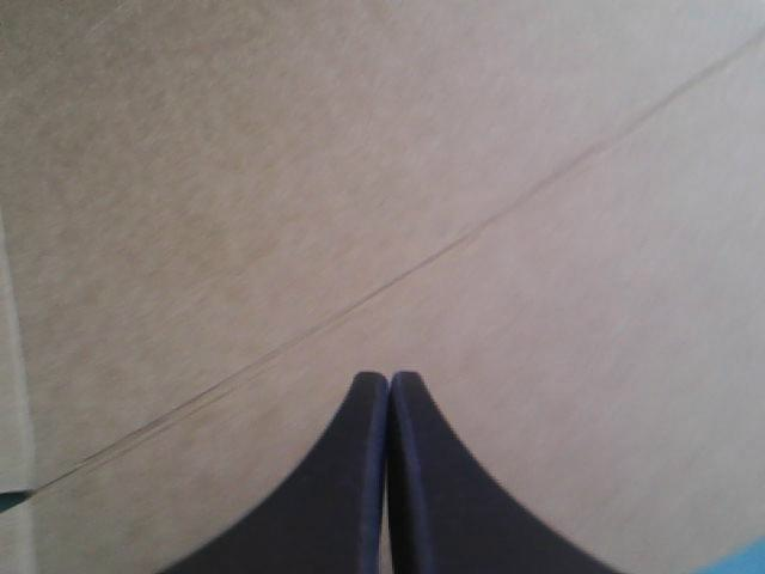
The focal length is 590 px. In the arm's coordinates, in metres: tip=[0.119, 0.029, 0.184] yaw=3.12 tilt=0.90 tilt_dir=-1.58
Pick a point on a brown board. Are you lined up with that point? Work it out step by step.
Brown board: pixel (357, 178)
Spot straight below the gripper: (385, 504)
Gap right in the image: about -0.015 m
Gap up in the image: about 0.152 m
Image right, in the arm's axes = (cos(yaw), sin(yaw)) = (cos(3.12), sin(3.12)) = (-1.000, 0.022)
Image up, in the arm's axes = (-sin(yaw), cos(yaw)) = (-0.022, -1.000)
Move = gap right * image right + gap up * image up = -0.015 * (-1.000, 0.022) + 0.152 * (-0.022, -1.000) = (0.012, -0.152) m
New position = tip + move = (0.119, 0.029) + (0.012, -0.152) = (0.131, -0.123) m
Distance to move = sqrt(0.012^2 + (-0.152)^2) = 0.152 m
Lined up (within 0.02 m)? 0.152 >= 0.02, so no
